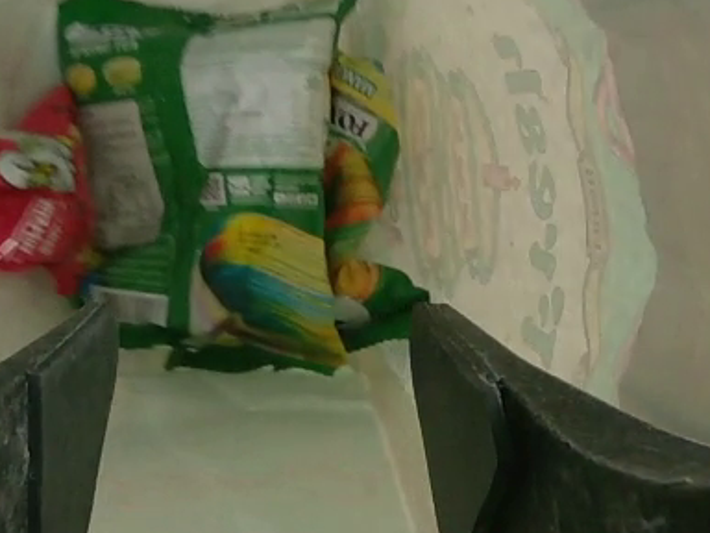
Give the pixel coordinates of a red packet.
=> (19,202)
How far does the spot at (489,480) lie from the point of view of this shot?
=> 96 millimetres
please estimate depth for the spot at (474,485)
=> 104 millimetres
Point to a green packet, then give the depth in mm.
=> (230,202), 293 millimetres
